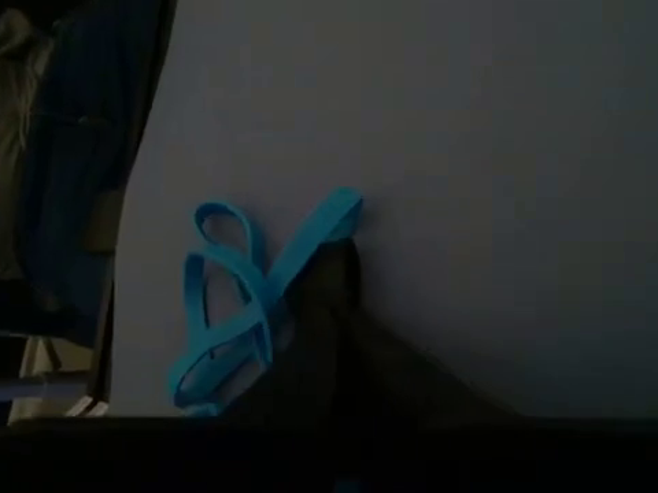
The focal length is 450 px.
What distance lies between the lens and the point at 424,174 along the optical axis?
0.107 metres

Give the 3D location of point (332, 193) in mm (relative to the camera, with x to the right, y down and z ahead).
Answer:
(1, -13, 113)

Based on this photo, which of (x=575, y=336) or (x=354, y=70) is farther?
(x=354, y=70)

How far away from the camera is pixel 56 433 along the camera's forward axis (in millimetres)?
33

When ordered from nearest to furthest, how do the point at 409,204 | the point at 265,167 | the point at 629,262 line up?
1. the point at 629,262
2. the point at 409,204
3. the point at 265,167

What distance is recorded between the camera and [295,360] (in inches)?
2.94

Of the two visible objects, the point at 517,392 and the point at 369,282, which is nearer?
the point at 517,392

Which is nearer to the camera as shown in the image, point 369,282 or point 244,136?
point 369,282

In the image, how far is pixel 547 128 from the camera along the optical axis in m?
0.094

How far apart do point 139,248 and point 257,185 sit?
5.7 cm

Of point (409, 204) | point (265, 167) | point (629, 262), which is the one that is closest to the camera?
point (629, 262)

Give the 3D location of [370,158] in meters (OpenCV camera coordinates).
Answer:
(0.010, -0.023, 0.116)

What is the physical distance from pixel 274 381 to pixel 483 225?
0.057 metres

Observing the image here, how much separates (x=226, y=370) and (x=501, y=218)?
0.265 feet

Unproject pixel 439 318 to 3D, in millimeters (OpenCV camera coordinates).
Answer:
(24, 16, 99)

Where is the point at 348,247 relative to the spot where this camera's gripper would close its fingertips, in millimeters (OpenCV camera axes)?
(2, -19, 1)

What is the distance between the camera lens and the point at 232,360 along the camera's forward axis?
12.2 centimetres

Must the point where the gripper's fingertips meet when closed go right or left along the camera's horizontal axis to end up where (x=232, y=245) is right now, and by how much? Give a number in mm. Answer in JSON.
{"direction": "left", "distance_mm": 33}

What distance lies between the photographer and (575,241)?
88mm

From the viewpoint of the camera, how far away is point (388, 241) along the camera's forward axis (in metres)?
0.109

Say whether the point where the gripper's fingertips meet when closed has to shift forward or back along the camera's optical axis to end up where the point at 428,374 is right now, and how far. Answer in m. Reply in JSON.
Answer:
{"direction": "back", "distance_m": 0.038}

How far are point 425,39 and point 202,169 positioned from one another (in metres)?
0.081

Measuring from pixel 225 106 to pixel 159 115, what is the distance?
38 millimetres

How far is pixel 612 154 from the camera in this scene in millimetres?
87

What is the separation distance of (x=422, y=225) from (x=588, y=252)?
33mm

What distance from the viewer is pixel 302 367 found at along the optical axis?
72mm

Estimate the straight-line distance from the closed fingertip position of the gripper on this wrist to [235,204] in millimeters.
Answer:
54
